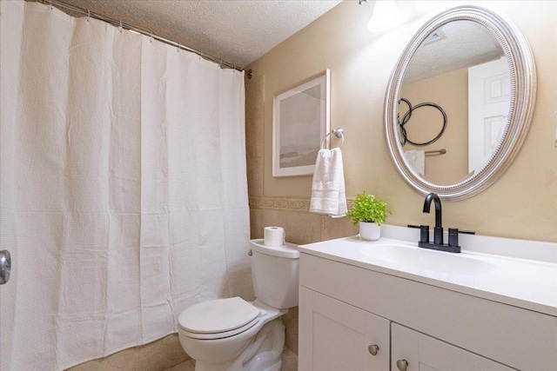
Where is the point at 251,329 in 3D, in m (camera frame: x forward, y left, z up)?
(1.26, 0.13, -0.73)

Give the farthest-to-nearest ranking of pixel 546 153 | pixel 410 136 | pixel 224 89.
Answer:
pixel 224 89 > pixel 410 136 > pixel 546 153

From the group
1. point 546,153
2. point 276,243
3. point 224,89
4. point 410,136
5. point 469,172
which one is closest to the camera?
point 546,153

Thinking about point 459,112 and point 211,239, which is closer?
point 459,112

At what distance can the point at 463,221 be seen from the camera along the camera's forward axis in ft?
3.20

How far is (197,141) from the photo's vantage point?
5.67ft

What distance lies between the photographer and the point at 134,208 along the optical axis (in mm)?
1444

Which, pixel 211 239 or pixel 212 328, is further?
pixel 211 239

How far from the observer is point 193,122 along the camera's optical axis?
67.4 inches

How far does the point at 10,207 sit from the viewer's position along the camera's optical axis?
3.64ft

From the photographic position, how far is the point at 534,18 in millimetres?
849

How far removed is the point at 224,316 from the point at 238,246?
2.13 feet

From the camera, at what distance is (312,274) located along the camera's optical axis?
96 cm

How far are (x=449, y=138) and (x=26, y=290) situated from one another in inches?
78.3

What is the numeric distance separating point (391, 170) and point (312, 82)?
0.78 metres

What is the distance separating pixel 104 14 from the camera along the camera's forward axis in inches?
62.0

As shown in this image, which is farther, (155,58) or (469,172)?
(155,58)

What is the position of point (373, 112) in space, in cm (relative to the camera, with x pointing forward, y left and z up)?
(127, -49, 37)

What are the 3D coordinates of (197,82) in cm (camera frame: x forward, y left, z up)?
(175, 57, 73)

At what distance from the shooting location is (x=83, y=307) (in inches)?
50.4

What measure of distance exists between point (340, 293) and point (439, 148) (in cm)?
73

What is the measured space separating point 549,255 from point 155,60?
2066 mm

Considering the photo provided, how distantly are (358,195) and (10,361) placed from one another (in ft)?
5.74
